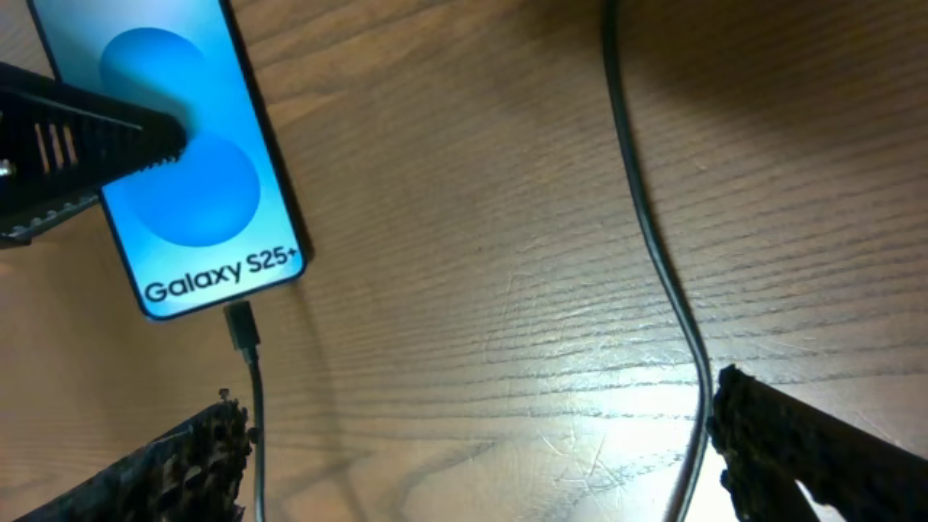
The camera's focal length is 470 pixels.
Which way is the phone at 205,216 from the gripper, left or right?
left
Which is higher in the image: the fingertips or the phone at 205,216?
the phone at 205,216
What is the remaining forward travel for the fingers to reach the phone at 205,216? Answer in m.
0.148 m
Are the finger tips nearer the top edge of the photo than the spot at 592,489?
yes
